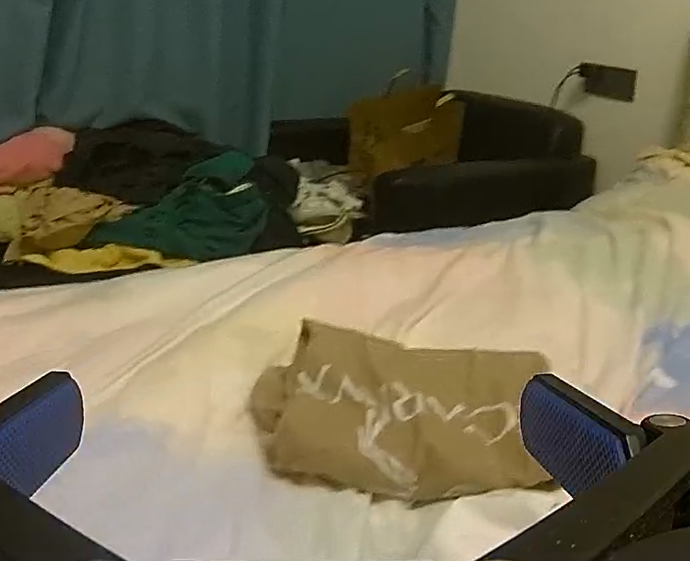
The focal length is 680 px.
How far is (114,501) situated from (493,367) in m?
0.34

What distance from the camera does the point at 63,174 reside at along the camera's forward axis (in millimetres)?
1407

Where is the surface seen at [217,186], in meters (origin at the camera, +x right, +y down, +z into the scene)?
(-0.271, -0.199, 1.430)

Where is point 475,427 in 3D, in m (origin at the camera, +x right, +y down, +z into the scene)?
(0.103, 0.117, 0.525)

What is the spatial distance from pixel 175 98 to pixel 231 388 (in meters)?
1.30

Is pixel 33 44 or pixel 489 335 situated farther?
pixel 33 44

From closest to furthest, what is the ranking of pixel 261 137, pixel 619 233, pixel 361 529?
pixel 361 529 → pixel 619 233 → pixel 261 137

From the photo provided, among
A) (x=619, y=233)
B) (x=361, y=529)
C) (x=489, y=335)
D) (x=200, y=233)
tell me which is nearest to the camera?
(x=361, y=529)

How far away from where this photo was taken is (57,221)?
1.27 meters

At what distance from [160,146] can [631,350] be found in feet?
3.80

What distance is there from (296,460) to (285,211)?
1.02m

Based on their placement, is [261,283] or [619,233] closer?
[261,283]

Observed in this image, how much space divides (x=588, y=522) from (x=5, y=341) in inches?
25.73

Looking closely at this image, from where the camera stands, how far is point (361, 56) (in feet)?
6.52

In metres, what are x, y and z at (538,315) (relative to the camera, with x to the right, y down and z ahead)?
(0.219, 0.042, 0.755)

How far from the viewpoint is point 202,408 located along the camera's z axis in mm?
569

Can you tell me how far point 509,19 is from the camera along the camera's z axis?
74.21 inches

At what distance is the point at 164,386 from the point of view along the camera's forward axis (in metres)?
0.58

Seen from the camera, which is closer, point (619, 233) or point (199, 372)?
point (199, 372)

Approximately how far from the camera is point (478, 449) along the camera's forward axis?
0.51 metres

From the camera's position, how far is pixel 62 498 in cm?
44.0

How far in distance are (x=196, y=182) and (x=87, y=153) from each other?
0.27 metres

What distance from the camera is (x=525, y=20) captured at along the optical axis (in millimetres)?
1837
